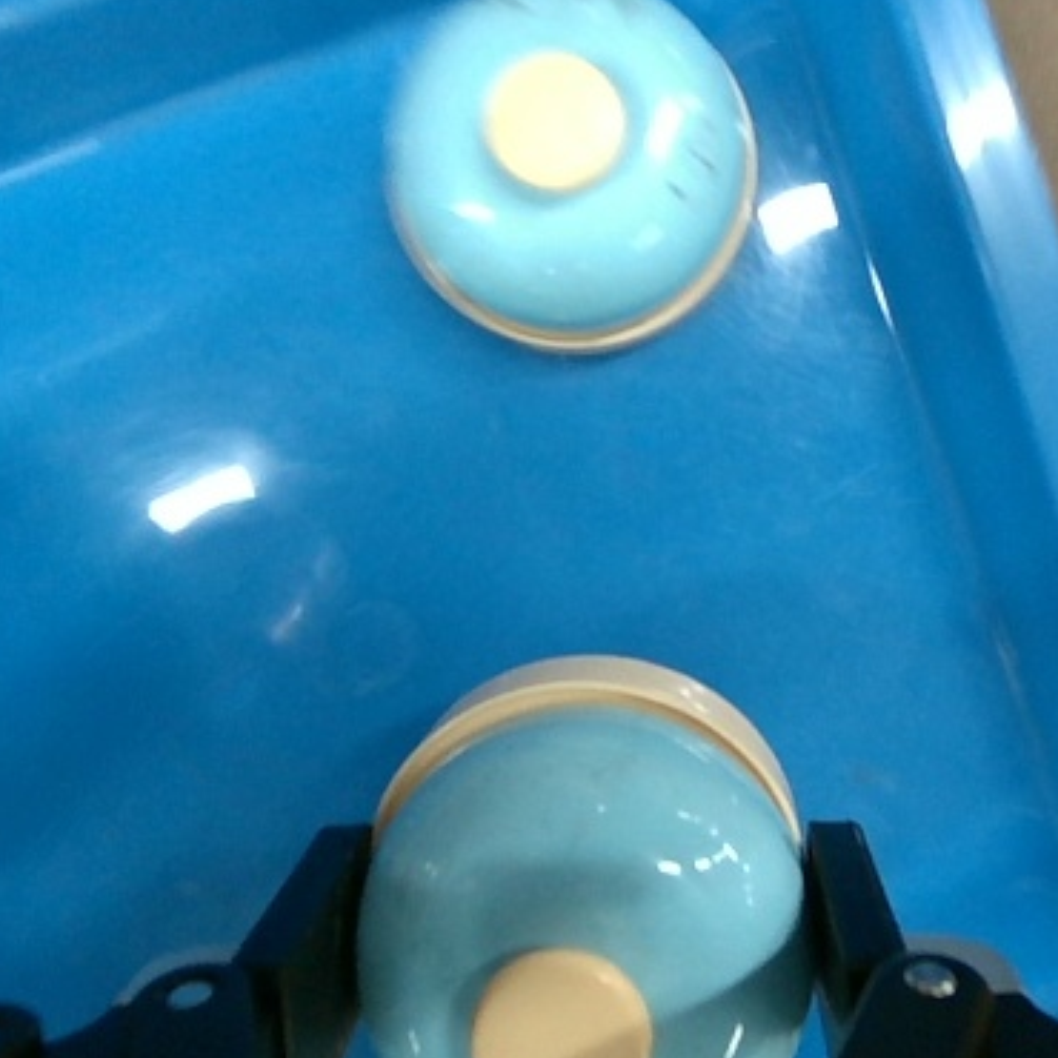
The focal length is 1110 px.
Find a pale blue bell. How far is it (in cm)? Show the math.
Pixel: (587, 907)
Edges: (361, 902), (804, 902)
Size in pixels = 804 - 361 = 443 px
True size ≈ 5.4 cm
Depth = focal length · true size / size in pixels = 1110 · 5.4 / 443 = 13.5 cm
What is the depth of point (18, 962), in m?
0.221
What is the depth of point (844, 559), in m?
0.211
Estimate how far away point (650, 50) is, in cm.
17.2
